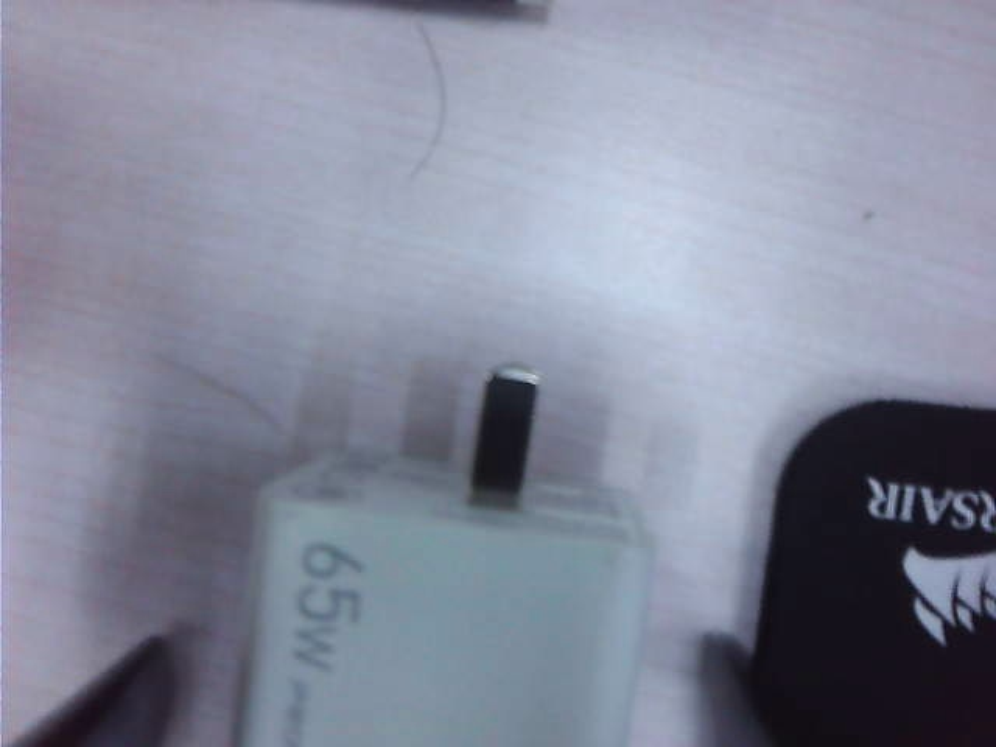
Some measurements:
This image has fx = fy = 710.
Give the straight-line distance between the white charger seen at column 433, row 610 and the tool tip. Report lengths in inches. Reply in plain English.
Distance from the claw tips to the white charger seen at column 433, row 610 is estimated at 0.8 in.
